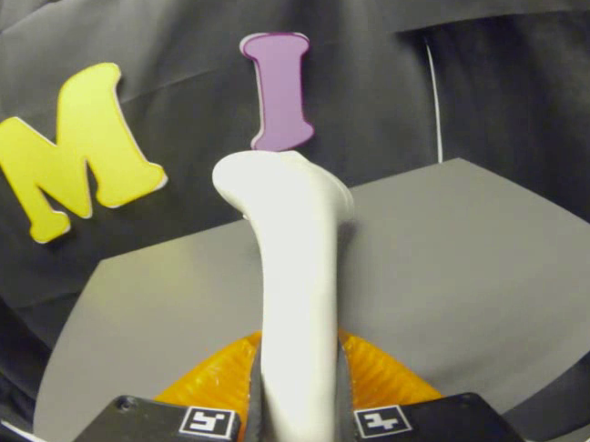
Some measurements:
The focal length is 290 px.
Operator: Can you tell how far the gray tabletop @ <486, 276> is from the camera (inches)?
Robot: approx. 6.8 inches
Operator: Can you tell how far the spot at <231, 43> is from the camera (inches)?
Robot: approx. 17.0 inches
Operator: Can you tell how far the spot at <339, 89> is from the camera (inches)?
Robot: approx. 20.5 inches
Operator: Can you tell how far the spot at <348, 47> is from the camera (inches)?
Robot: approx. 18.5 inches
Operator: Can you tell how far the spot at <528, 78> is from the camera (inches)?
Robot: approx. 10.9 inches
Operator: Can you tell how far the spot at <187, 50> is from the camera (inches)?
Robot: approx. 16.3 inches
